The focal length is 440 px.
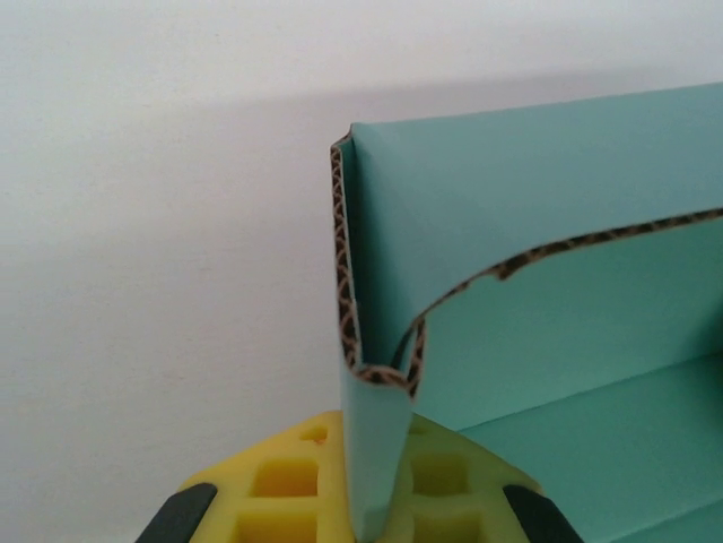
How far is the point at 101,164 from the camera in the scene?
0.522 feet

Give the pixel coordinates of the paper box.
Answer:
[531,238]

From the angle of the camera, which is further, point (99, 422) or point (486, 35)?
point (486, 35)

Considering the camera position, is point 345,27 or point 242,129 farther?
point 345,27

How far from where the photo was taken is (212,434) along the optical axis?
0.461 ft

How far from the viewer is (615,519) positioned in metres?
0.141

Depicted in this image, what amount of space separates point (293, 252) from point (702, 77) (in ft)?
0.710

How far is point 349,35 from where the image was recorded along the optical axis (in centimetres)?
19.0

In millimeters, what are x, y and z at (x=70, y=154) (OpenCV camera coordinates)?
(-104, -42, 158)

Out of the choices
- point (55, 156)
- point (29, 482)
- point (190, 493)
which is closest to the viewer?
point (190, 493)

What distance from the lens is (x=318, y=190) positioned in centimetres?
16.8

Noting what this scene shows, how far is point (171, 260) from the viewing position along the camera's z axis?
15.3 cm

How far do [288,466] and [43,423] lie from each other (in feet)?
0.355

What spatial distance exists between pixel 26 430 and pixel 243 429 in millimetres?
65

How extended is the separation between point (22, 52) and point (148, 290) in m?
0.107

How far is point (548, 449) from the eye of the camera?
146mm

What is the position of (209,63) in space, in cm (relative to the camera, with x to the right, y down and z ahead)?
(-5.9, -8.3, 17.7)

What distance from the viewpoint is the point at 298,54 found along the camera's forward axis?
0.603ft
